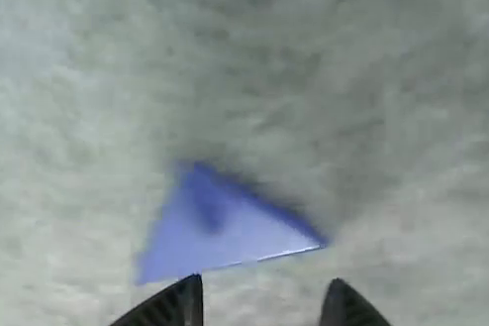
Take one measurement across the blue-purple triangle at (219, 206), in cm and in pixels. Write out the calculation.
Actual size ≈ 3.4 cm
Edges: (212, 167), (232, 265)
Size in the image = √((232 - 212)² + (265 - 167)²) = 100 px
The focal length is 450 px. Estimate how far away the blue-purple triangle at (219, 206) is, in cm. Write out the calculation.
Depth = focal length · actual size / size in the image = 450 · 3.4 / 100 = 15.3 cm
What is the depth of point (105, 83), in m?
0.145
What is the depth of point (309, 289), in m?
0.154
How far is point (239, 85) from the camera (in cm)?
13.6
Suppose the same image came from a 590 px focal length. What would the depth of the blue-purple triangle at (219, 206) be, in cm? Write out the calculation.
Depth = focal length · actual size / size in the image = 590 · 3.4 / 100 = 20.1 cm
